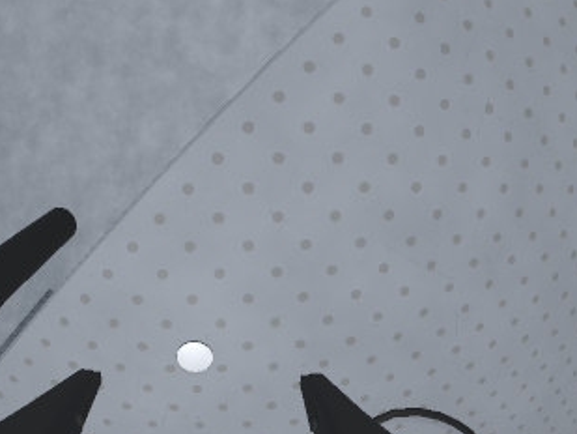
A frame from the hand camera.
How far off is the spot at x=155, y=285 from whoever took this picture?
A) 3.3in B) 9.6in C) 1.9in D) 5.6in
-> B
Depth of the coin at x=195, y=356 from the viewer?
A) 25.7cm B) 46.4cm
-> A
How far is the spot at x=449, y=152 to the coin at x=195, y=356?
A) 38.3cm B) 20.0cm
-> B
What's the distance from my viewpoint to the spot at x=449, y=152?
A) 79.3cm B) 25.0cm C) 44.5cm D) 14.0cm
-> B
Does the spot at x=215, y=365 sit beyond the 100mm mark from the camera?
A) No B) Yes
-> B
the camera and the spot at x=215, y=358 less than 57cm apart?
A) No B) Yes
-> B
